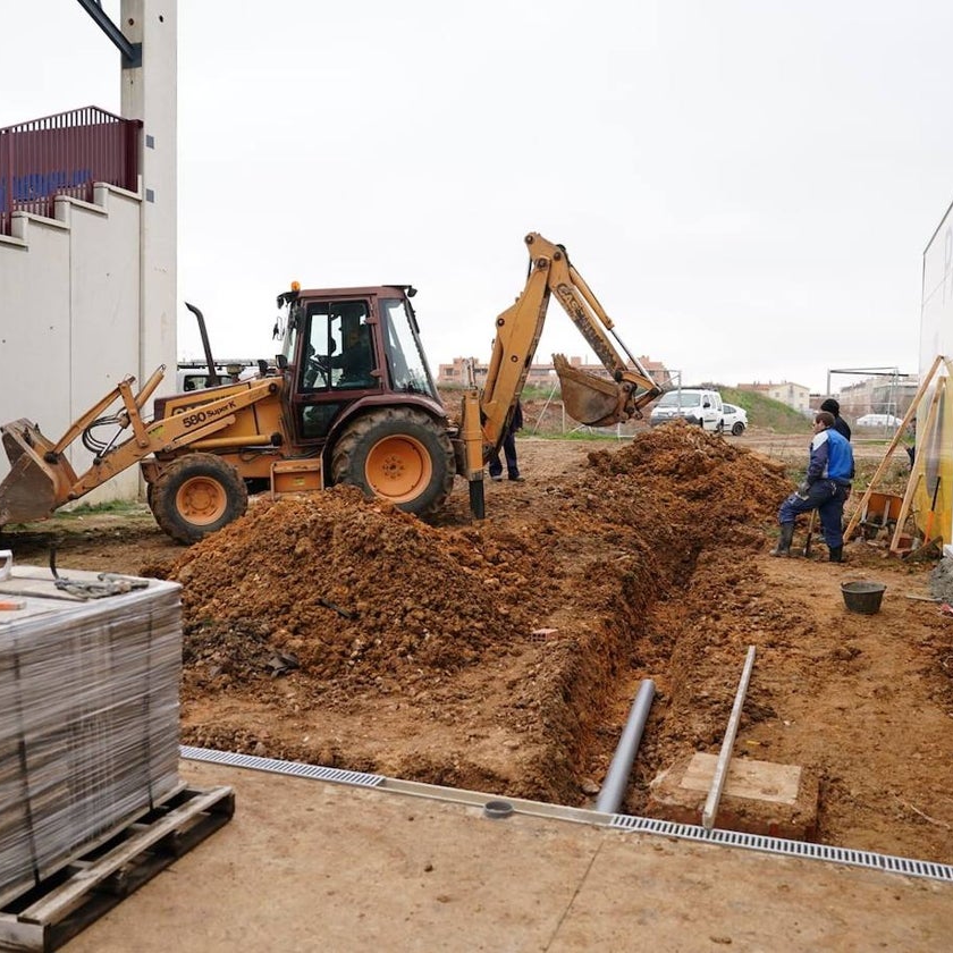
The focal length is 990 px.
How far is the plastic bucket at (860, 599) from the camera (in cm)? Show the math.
Endpoints: (841, 590), (885, 590)
Actual span ≈ 36.9 cm
Span in pixels = 885 - 841 = 44 px
Distance = focal length × actual span / span in pixels = 990 × 36.9 / 44 = 830.2 cm
